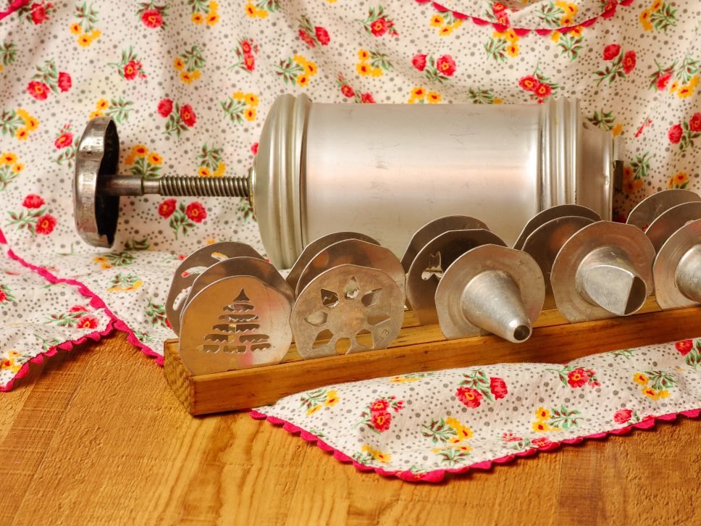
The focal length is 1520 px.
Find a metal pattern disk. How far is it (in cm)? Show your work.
Pixel: (347, 311)
Edge pixels: (292, 329), (401, 294)
Apparent size = √((401 - 292)² + (329 - 294)²) = 114 px
Physical size ≈ 4.3 cm
Depth = focal length × physical size / apparent size = 1520 × 4.3 / 114 = 57.3 cm
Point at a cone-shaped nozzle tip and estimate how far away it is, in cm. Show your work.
Pixel: (497, 306)
Edge pixels: (471, 280), (526, 339)
Apparent size = √((526 - 471)² + (339 - 280)²) = 81 px
Physical size ≈ 3.0 cm
Depth = focal length × physical size / apparent size = 1520 × 3.0 / 81 = 56.3 cm
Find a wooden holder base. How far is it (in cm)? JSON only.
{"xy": [438, 356], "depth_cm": 58.9}
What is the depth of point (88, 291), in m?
0.65
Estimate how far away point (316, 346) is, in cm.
57.7
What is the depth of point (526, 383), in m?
0.57
